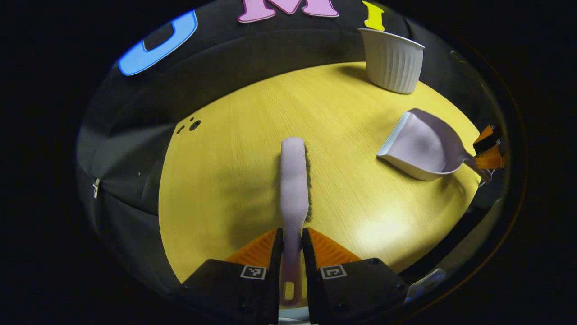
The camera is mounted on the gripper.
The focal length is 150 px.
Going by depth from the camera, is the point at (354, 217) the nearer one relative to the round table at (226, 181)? yes
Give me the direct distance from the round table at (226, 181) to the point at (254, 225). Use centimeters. 10.6
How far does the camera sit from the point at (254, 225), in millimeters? 192
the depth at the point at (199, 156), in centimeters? 29.7
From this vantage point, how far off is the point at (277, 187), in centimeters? 21.8
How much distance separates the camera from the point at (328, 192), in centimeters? 19.7
